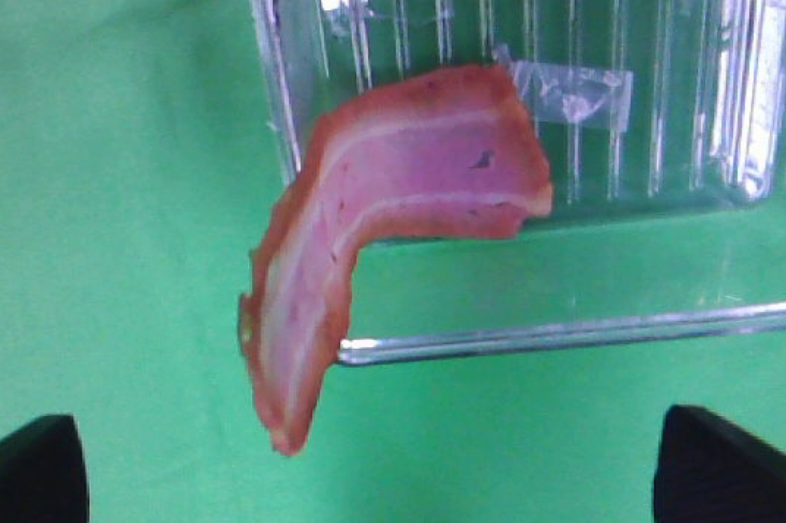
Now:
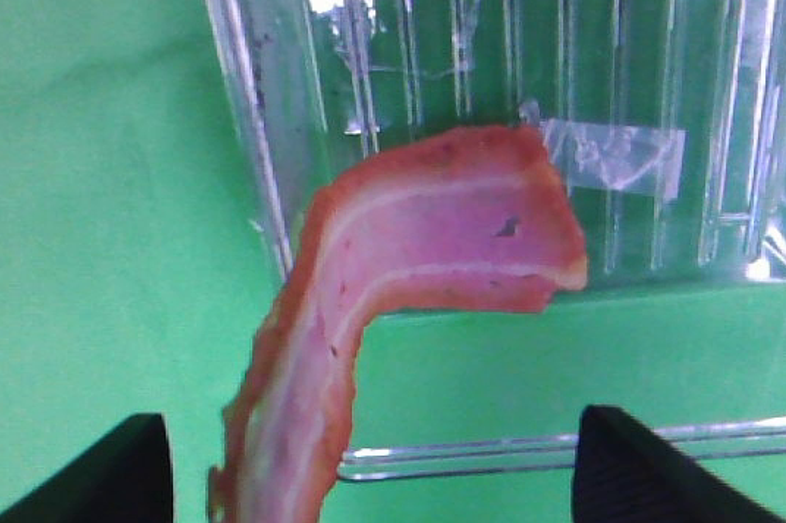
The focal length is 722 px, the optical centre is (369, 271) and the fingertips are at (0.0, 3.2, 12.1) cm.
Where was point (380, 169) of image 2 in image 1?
[373, 102]
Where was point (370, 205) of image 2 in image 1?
[365, 135]
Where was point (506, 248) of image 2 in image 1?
[482, 178]
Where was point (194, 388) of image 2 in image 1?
[205, 317]
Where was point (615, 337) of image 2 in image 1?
[577, 258]
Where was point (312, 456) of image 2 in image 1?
[316, 331]
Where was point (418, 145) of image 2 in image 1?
[406, 83]
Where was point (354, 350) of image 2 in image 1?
[350, 265]
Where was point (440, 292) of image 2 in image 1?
[425, 220]
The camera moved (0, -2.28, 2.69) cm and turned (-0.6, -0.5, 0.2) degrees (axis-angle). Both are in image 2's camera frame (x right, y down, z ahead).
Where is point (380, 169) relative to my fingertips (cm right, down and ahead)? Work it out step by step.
Same point in image 1: (373, 102)
Lens distortion: small
Corrected for the turn = (373, 102) rotated by (0.6, 0.5, -0.2) degrees = (379, 94)
Disparity in y = 94 - 169 = -75 px
Pixels from centre = 94 - 271 = -177 px
Depth = (focal length * move down - pixels from centre * move ahead) / disparity = (722 * (-2.28) - (-177) * 2.69) / (-75) = (-1646.16 - (-476.13)) / (-75) = -1170.03 / (-75) = 15.6 cm
Right of the camera = (x - centre x) * depth / focal length = (380 - 369) * 15.6 / 722 = 0.2 cm
Down from the camera = (y - centre y) * depth / focal length = (169 - 271) * 15.6 / 722 = -2.2 cm
From the fingertips = (right, down, depth) - fingertips = (0.2, -2.2, 15.6) - (0.0, 3.2, 12.1) = (0.2, -5.4, 3.5) cm
Between the fingers? no
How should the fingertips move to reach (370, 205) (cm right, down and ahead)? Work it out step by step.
Same point in image 1: (365, 135)
Lens distortion: small
Corrected for the turn = (365, 135) rotated by (0.6, 0.5, -0.2) degrees = (371, 127)
Disparity in y = 127 - 205 = -78 px
Pixels from centre = 127 - 271 = -144 px
Depth = (focal length * move down - pixels from centre * move ahead) / disparity = (722 * (-2.28) - (-144) * 2.69) / (-78) = (-1646.16 - (-387.36)) / (-78) = -1258.8 / (-78) = 16.1 cm
Right of the camera = (x - centre x) * depth / focal length = (370 - 369) * 16.1 / 722 = 0.0 cm
Down from the camera = (y - centre y) * depth / focal length = (205 - 271) * 16.1 / 722 = -1.5 cm
From the fingertips = (right, down, depth) - fingertips = (0.0, -1.5, 16.1) - (0.0, 3.2, 12.1) = (0.0, -4.7, 4.0) cm
Between the fingers? no
